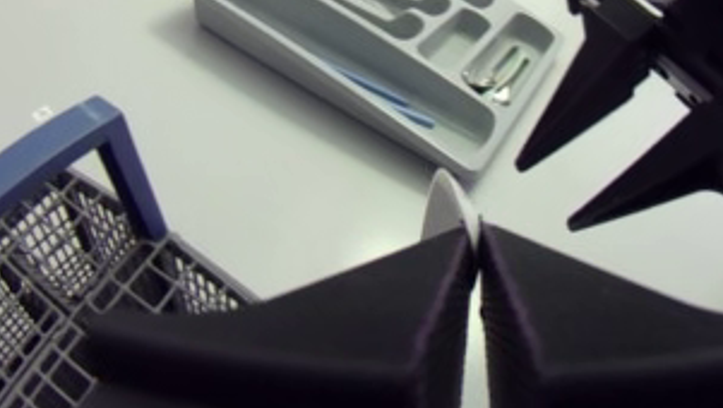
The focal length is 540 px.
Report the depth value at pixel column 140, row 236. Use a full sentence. The range from the camera to pixel column 140, row 236 is 257 millimetres.
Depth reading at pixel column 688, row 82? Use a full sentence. Along the camera's viewing axis, pixel column 688, row 82 is 209 millimetres out.
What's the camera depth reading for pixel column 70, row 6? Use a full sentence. Pixel column 70, row 6 has a depth from the camera of 535 millimetres.
